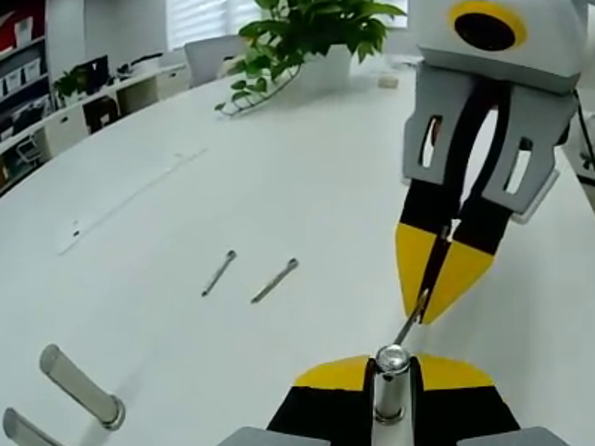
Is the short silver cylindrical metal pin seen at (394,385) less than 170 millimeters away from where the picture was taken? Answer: yes
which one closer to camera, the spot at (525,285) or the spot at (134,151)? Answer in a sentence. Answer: It's the spot at (525,285).
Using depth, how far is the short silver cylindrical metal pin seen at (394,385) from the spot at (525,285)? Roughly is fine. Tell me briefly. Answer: Roughly 157 millimeters in a straight line.
